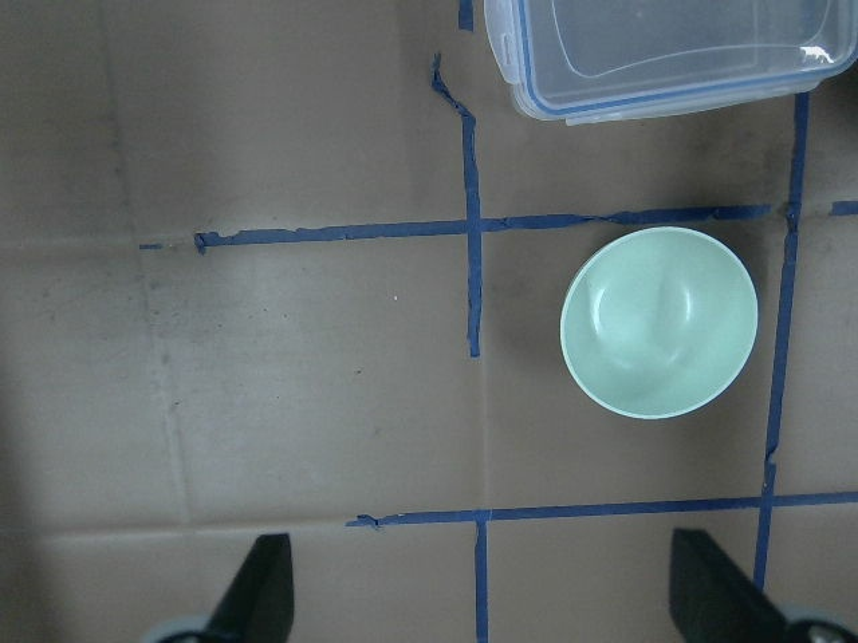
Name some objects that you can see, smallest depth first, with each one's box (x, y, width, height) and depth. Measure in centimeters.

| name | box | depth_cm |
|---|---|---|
| clear plastic container | [485, 0, 373, 125] | 42.7 |
| light green bowl | [560, 226, 197, 193] | 46.8 |

